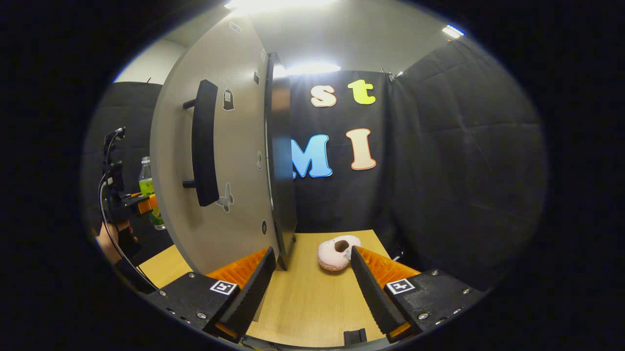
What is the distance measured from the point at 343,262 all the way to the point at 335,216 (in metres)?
0.446

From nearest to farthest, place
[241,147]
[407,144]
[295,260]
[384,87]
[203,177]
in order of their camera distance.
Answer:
[203,177], [241,147], [295,260], [407,144], [384,87]

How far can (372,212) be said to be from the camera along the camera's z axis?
872mm

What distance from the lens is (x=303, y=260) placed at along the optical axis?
55.6 centimetres

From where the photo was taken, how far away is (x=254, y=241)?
28.9cm

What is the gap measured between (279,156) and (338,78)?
0.969 meters

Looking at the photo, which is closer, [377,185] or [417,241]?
[417,241]

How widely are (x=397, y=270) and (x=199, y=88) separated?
0.810 ft

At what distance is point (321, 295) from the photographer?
0.361 meters

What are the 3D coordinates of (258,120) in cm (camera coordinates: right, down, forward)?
(-13.8, -16.8, 34.8)

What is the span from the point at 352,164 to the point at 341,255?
0.607m

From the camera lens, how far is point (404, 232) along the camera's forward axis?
73.4cm

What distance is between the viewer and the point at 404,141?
77.9 cm

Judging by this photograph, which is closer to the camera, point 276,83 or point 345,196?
point 276,83

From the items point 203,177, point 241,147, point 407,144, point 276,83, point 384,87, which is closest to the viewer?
point 203,177

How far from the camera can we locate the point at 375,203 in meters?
0.871

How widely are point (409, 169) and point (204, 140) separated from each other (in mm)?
892

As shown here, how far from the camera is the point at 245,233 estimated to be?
0.843ft

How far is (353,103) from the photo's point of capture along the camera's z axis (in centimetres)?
92.9

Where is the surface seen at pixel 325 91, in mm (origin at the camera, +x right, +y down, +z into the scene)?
(88, -710, 948)

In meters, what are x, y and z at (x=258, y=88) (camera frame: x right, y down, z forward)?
(-0.145, -0.273, 0.330)

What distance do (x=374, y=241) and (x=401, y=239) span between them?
0.282 meters

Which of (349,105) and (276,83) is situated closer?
(276,83)
